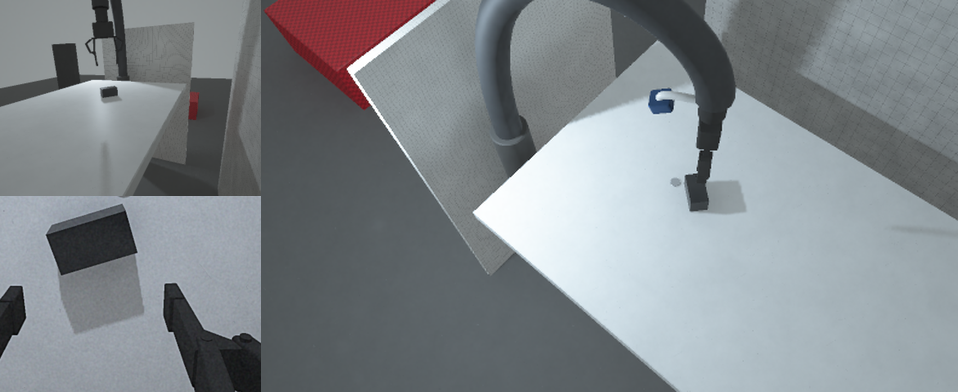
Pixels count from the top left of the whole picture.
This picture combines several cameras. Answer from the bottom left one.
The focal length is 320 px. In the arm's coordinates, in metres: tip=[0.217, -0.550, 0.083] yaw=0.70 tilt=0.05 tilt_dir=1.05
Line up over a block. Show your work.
Block: pixel (91, 239)
Going straight down, the gripper lands at: (95, 249)
Error right in the picture ≈ -0.003 m
Error up in the picture ≈ 0.009 m
Picture right, in the arm's axes = (cos(yaw), sin(yaw)) = (cos(0.70), sin(0.70)) = (0.765, 0.644)
Picture up, in the arm's axes = (-sin(yaw), cos(yaw)) = (-0.644, 0.765)
Move = error right * picture right + error up * picture up = -0.003 * (0.765, 0.644) + 0.009 * (-0.644, 0.765) = (-0.008, 0.005) m
Target = tip + move = (0.217, -0.550) + (-0.008, 0.005) = (0.209, -0.545) m
Length of the move = sqrt((-0.008)^2 + 0.005^2) = 0.009 m
Already lined up (within 0.02 m)? 0.009 < 0.02, so yes
